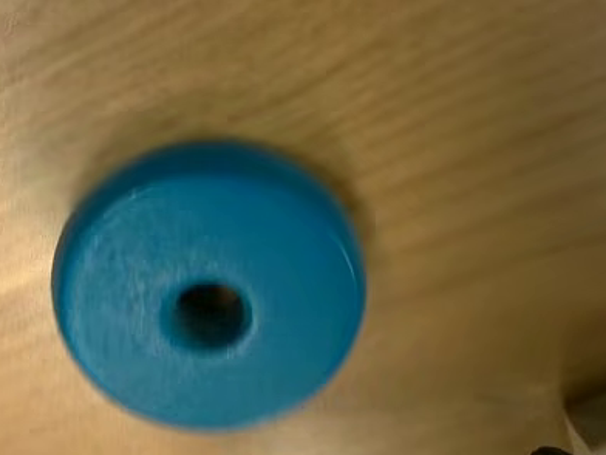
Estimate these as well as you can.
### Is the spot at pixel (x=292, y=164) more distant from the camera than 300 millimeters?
no

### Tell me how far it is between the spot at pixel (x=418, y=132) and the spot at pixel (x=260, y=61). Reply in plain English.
About 37 millimeters apart.

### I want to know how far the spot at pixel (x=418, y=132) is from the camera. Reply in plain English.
134 millimeters, roughly.

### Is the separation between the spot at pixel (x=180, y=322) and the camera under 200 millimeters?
yes

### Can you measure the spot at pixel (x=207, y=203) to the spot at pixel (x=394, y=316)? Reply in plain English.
Roughly 61 millimeters in a straight line.

